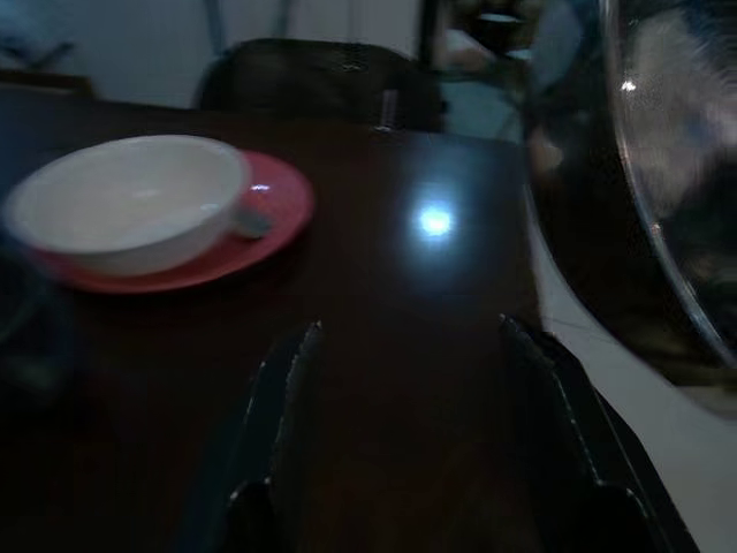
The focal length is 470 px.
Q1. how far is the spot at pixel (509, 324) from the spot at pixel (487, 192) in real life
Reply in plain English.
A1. Straight line: 374 mm.

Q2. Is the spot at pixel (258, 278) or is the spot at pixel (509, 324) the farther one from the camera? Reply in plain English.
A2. The spot at pixel (258, 278) is farther.

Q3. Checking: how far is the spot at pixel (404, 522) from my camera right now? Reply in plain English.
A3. Roughly 221 mm from the viewpoint.

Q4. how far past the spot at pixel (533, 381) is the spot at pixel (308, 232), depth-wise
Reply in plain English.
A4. Just about 309 mm.

